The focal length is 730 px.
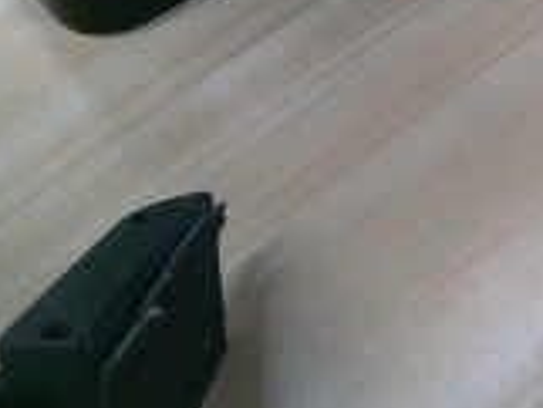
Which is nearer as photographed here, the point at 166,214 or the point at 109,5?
the point at 166,214

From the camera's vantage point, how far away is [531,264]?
106 mm

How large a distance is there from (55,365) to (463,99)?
0.082 metres

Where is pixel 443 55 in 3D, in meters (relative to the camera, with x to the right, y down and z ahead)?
(0.031, -0.026, 0.127)

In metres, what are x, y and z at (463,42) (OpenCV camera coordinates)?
(0.035, -0.029, 0.128)

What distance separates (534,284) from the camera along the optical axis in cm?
10.4

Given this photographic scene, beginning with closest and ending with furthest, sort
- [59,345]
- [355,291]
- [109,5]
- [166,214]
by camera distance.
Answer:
1. [59,345]
2. [166,214]
3. [355,291]
4. [109,5]

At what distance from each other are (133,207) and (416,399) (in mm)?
53

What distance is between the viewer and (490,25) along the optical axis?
0.129 metres

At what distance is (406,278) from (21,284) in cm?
5.7

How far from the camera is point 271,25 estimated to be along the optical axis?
5.33 inches

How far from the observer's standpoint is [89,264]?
0.078 meters

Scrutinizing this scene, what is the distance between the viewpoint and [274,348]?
106mm

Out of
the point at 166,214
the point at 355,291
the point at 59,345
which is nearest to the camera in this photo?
the point at 59,345

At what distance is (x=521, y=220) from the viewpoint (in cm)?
11.0

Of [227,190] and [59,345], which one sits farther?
[227,190]

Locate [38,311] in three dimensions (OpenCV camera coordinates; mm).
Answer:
(-20, 10, 70)

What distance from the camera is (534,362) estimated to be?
0.325 ft

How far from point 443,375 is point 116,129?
6.8cm

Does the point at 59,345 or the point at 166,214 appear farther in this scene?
the point at 166,214

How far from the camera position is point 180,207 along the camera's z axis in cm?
9.0

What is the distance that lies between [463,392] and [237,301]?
35 mm

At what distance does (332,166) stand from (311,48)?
25mm
